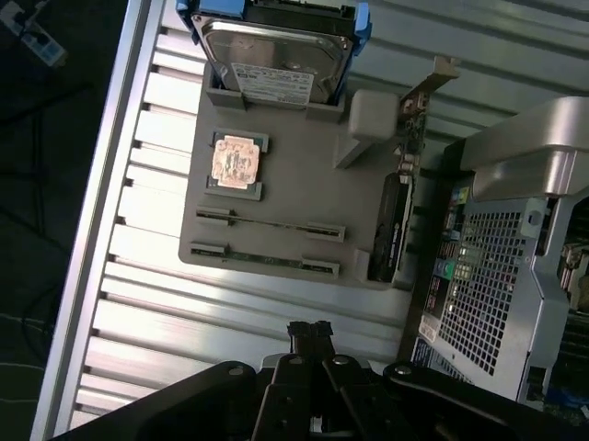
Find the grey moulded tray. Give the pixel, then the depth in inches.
304,184, 14.2 in

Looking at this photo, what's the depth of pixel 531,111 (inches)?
9.1

